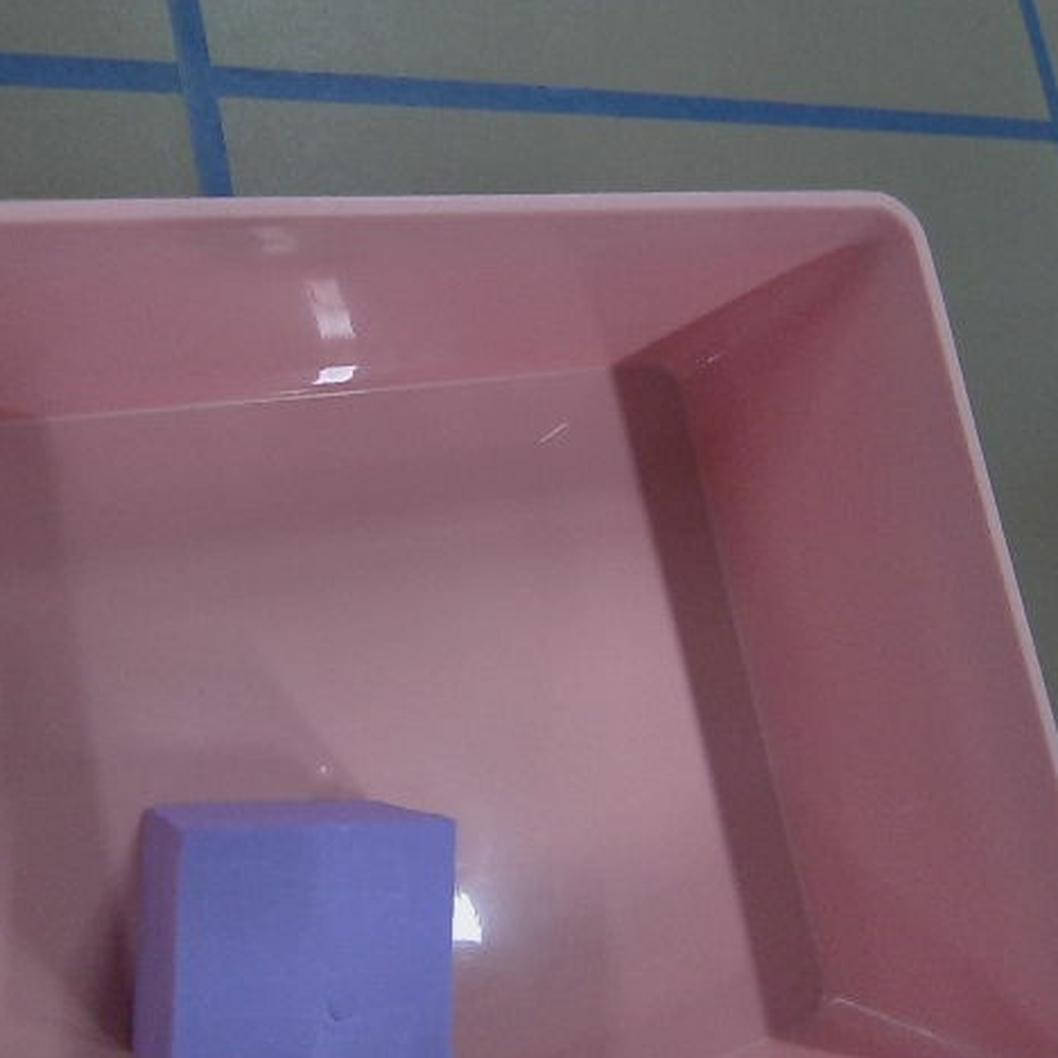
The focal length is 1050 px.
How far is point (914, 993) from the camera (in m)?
0.313
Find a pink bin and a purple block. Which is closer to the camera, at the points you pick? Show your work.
Pink bin: pixel (564, 525), depth: about 33.5 cm
Purple block: pixel (292, 916), depth: about 21.6 cm
Compare the depths: 21.6 < 33.5
Closer to the camera: purple block
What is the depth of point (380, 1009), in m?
0.221
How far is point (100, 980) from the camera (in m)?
0.258
